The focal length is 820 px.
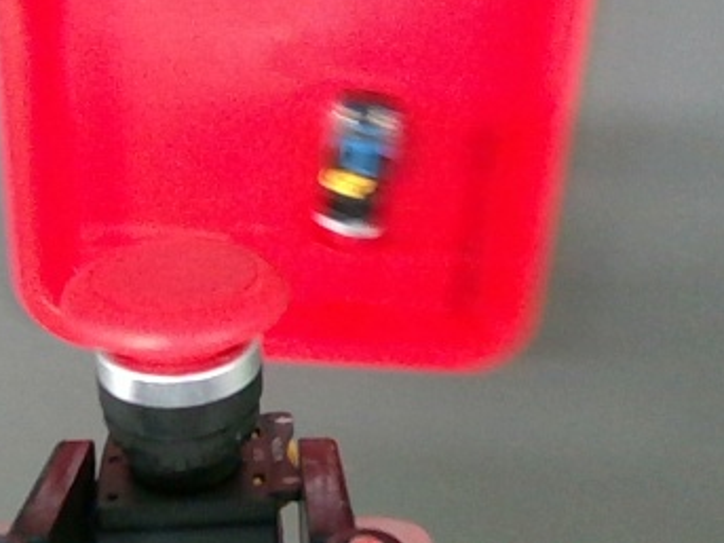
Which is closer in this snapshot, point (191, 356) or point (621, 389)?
point (191, 356)

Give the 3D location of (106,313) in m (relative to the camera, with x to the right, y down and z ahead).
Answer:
(-0.042, 0.007, 0.131)

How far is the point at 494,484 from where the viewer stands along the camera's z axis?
49.8 centimetres

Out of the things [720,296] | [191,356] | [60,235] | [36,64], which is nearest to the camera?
[191,356]

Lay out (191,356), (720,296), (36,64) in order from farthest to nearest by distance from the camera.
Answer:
(720,296) → (36,64) → (191,356)

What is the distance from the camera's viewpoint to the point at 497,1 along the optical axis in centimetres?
38.1

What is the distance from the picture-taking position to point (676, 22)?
0.39 meters

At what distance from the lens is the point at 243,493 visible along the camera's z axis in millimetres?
140

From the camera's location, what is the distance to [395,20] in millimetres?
383

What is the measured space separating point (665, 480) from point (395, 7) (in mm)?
310

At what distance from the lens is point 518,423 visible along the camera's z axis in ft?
1.58

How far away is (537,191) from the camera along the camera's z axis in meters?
0.40

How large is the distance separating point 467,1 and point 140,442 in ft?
0.99

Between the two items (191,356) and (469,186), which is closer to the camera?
(191,356)

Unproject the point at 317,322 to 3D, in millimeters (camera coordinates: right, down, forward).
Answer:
(-24, 26, 438)

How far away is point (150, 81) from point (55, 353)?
6.70 inches

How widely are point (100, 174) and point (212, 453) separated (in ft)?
0.99

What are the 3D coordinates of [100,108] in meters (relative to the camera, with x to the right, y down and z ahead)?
(-0.131, -0.081, 0.394)

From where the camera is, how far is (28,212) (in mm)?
395

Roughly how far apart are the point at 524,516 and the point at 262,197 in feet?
0.82

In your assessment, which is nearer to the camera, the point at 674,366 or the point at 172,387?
the point at 172,387

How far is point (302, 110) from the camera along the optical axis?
1.311 feet

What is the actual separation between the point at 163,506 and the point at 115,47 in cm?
29.9
